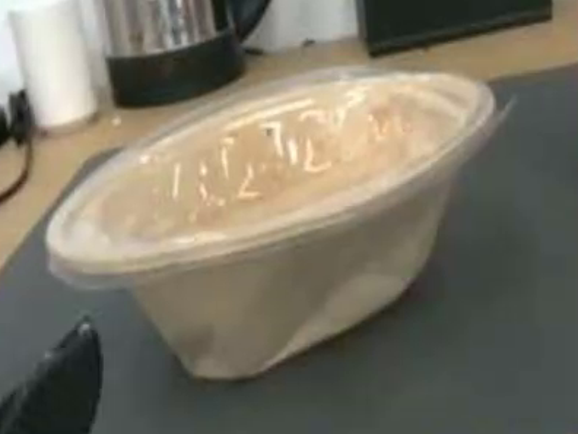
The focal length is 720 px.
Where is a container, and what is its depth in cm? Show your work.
Position in the image: (280, 167)
Endpoints: (231, 99), (346, 328)
Apparent size = sqrt((346 - 231)^2 + (328 - 99)^2) = 256 px
True size: about 12.7 cm
Depth = focal length * true size / apparent size = 720 * 12.7 / 256 = 35.7 cm
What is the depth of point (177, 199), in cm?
35.3
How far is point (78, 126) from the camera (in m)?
0.73
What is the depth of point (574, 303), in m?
0.33
